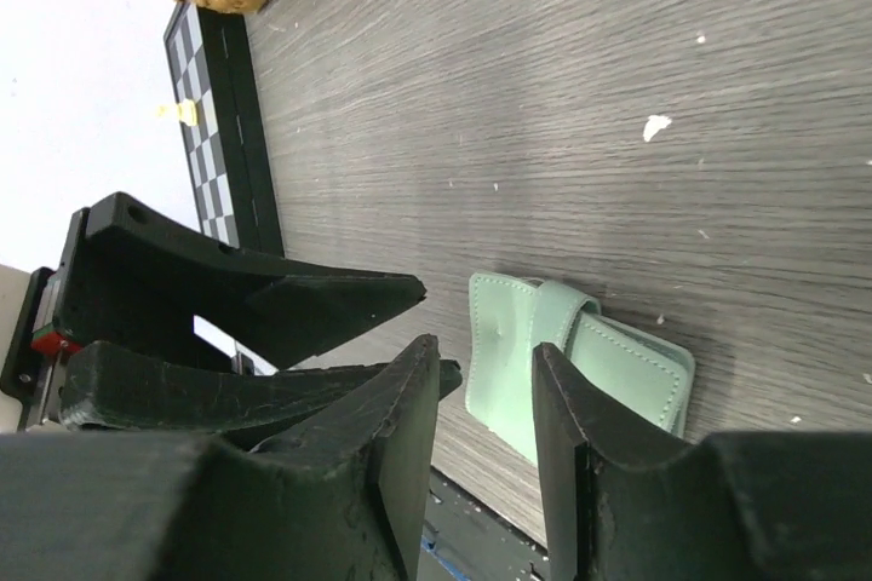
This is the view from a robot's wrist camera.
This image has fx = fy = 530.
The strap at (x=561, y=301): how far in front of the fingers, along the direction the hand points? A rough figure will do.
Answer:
around 0.04 metres
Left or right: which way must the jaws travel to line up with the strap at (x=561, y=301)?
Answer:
right
